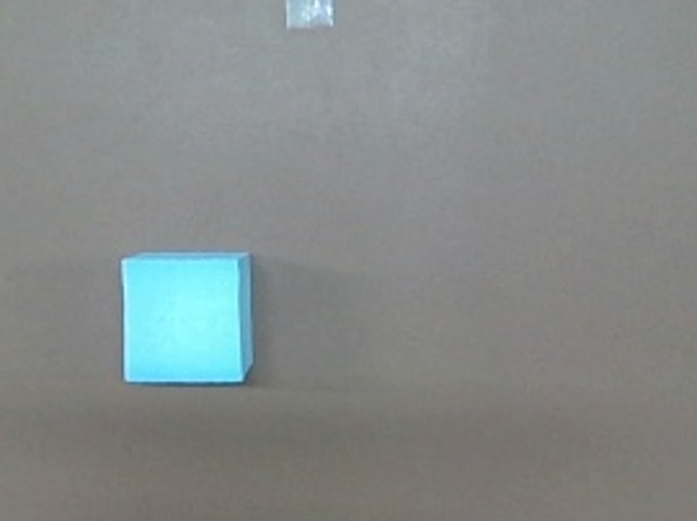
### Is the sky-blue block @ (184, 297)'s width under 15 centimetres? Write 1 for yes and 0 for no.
1

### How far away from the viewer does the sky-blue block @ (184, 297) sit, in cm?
Roughly 50 centimetres.

